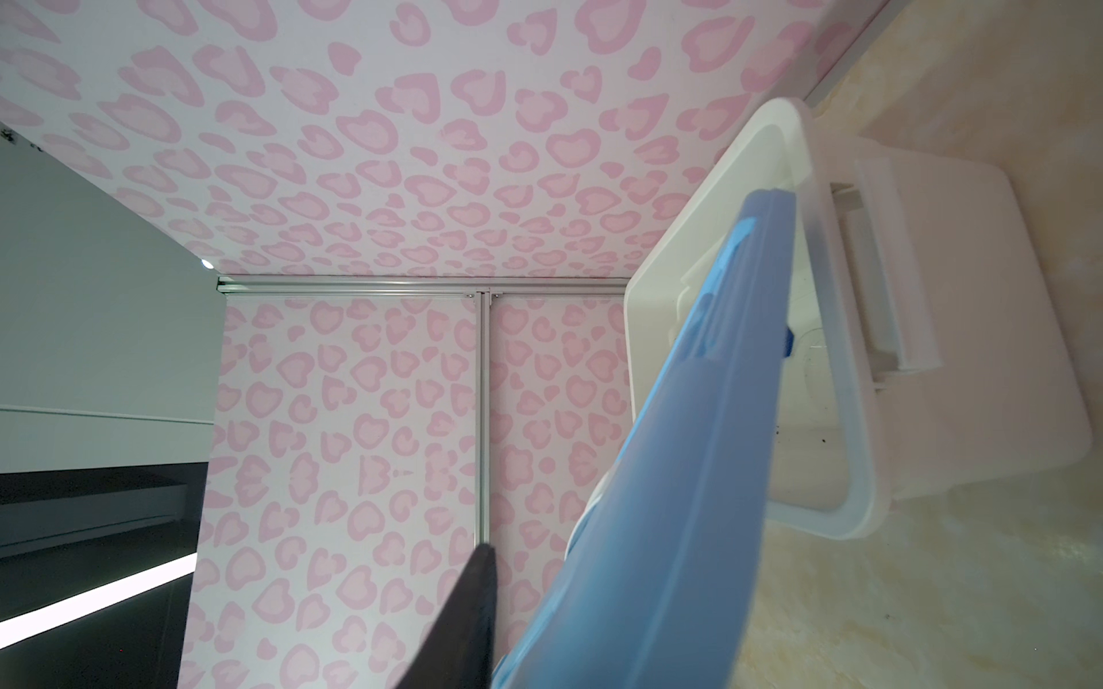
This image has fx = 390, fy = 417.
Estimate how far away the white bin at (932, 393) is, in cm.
20.2
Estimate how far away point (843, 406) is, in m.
0.184
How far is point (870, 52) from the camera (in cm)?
34.9
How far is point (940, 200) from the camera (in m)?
0.232
